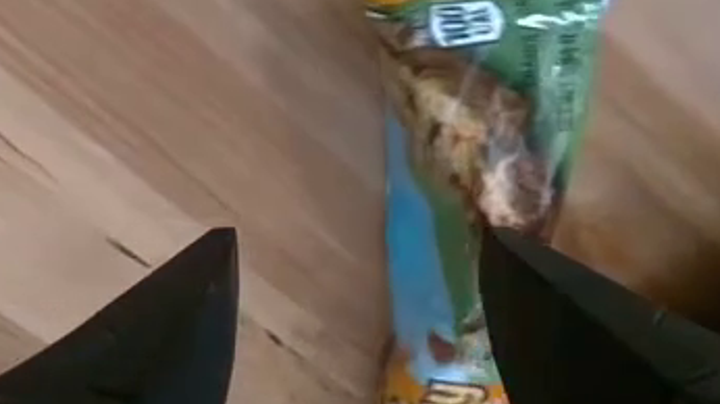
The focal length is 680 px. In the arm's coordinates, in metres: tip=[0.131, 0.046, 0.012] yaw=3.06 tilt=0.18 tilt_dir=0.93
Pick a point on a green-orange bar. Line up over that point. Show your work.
Green-orange bar: pixel (473, 157)
Spot straight below the gripper: (362, 148)
Gap right in the picture ≈ 0.018 m
Gap up in the picture ≈ 0.012 m
Picture right, in the arm's axes = (cos(yaw), sin(yaw)) = (cos(3.06), sin(3.06)) = (-0.997, 0.082)
Picture up, in the arm's axes = (-sin(yaw), cos(yaw)) = (-0.082, -0.997)
Move = gap right × picture right + gap up × picture up = 0.018 × (-0.997, 0.082) + 0.012 × (-0.082, -0.997) = (-0.019, -0.010) m
Goal = tip + move = (0.131, 0.046) + (-0.019, -0.010) = (0.112, 0.036) m
Length of the move = √((-0.019)² + (-0.010)²) = 0.021 m
Lined up before the move (within 0.02 m)? 0.021 ≥ 0.02, so no
